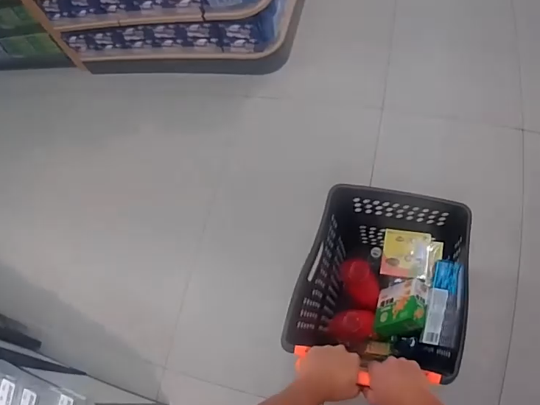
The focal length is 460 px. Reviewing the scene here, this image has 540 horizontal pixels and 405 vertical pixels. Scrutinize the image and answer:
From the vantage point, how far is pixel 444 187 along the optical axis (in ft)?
5.462

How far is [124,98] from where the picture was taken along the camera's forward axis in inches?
82.28

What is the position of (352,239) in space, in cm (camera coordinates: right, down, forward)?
(25.0, 11.1, 137.5)

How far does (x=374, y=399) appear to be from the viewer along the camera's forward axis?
25.03 inches

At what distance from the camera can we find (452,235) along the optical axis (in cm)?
117.7

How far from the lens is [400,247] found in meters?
1.206

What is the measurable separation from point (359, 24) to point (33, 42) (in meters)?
1.758

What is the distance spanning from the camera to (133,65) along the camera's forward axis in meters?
2.149

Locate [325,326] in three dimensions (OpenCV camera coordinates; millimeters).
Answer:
(158, 351, 1255)

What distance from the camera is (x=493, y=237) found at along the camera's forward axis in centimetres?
150.2

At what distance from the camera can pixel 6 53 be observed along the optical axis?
7.853ft

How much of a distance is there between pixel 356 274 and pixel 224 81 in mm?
1249

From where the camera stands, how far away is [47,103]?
213.1 cm

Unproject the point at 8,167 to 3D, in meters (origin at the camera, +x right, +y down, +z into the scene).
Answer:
(-1.352, -0.193, 2.082)
